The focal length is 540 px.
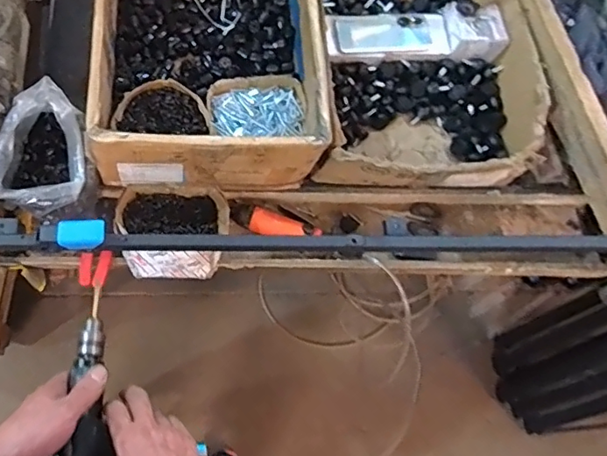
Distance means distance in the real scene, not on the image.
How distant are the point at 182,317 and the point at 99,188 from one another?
720mm

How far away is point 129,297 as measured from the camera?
146.8 cm

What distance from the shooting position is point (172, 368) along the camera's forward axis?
145.7 centimetres

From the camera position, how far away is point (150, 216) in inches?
33.51

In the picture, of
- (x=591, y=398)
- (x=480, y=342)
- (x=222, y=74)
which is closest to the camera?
(x=222, y=74)

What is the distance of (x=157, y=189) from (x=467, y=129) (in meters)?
0.543

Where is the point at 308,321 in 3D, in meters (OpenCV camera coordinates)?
(-0.005, 0.260, 1.614)

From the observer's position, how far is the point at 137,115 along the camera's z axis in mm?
837

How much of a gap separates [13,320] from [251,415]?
2.254ft

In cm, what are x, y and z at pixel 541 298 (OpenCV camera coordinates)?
(63.9, 18.7, 177.0)

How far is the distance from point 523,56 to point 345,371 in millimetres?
931

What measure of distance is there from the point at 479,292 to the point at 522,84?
2.784 ft

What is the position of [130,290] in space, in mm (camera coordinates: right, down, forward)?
(-495, 178, 1473)

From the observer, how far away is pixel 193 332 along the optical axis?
150.3cm

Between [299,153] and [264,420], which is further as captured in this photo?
[264,420]

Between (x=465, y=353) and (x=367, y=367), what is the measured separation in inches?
10.33

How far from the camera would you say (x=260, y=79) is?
89.1cm

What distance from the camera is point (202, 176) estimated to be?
835 mm

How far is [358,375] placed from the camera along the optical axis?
1571 millimetres

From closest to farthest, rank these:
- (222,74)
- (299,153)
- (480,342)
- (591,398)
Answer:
1. (299,153)
2. (222,74)
3. (591,398)
4. (480,342)

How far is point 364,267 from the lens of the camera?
936 millimetres

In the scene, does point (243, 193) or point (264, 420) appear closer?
point (243, 193)
